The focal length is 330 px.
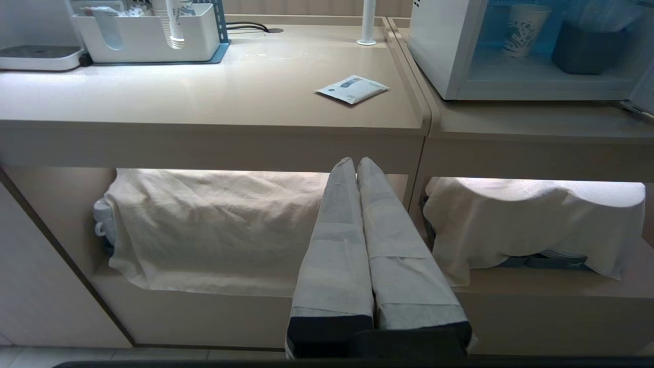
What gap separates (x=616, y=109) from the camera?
2.086 feet

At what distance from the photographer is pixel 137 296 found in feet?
3.089

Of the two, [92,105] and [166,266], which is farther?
[166,266]

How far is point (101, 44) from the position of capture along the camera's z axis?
76.8 cm

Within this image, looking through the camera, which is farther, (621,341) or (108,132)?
(621,341)

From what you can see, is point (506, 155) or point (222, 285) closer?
point (506, 155)

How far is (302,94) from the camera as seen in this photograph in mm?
668

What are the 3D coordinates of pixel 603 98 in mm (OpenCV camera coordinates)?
(534, -171, 632)

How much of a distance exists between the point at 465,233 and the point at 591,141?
37.4 cm

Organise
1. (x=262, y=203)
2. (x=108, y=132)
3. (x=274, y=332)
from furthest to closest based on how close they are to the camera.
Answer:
(x=274, y=332) > (x=262, y=203) > (x=108, y=132)

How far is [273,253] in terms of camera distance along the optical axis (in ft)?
2.953

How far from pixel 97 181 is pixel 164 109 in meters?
0.463

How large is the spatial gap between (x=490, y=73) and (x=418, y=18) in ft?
0.809

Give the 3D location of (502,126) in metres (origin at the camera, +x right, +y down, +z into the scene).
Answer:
(0.312, -0.109, 0.583)

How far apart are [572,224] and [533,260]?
16.2cm

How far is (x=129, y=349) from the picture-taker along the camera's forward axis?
113.3 centimetres

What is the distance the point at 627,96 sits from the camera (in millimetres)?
626

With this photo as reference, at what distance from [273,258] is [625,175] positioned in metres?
0.791

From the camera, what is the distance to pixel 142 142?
1.970ft

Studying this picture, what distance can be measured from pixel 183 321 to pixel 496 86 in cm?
104.8

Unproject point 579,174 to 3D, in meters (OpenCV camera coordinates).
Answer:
(0.478, -0.026, 0.618)

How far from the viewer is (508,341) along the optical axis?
3.516ft

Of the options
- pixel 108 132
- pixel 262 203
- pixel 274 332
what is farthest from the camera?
pixel 274 332
